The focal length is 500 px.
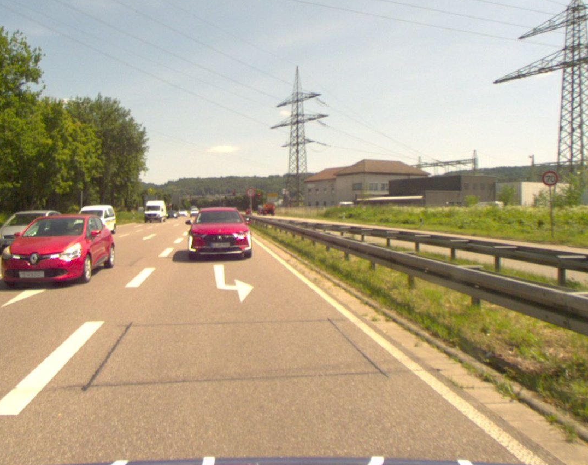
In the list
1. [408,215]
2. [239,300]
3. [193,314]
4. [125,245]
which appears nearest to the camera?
[193,314]

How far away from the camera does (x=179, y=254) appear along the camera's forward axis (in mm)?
16591

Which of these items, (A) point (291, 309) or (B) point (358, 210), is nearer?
(A) point (291, 309)

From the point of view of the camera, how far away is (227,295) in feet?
30.2

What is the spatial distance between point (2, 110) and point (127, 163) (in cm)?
4188

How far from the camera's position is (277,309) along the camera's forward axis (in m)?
7.99

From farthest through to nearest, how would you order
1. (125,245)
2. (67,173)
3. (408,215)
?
(408,215)
(67,173)
(125,245)

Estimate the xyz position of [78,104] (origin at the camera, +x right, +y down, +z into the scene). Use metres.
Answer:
(-22.55, -13.13, 47.53)

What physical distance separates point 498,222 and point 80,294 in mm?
32515

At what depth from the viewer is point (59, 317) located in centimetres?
737

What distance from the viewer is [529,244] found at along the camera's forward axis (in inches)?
996

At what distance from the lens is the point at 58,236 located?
446 inches

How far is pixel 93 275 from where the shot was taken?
38.2 feet

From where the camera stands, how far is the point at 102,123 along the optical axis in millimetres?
46695

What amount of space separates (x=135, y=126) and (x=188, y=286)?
47833 millimetres

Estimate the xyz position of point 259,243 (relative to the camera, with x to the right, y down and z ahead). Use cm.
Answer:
(-167, 44, 2023)

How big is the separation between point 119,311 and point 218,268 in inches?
207

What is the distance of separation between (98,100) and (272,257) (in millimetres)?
42861

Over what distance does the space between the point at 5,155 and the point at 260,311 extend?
22712 mm

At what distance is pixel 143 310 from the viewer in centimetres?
791

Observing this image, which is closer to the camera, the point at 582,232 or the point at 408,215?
the point at 582,232

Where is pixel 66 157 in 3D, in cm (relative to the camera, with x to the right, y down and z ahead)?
(-1517, -490, 3039)

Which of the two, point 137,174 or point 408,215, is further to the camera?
point 137,174
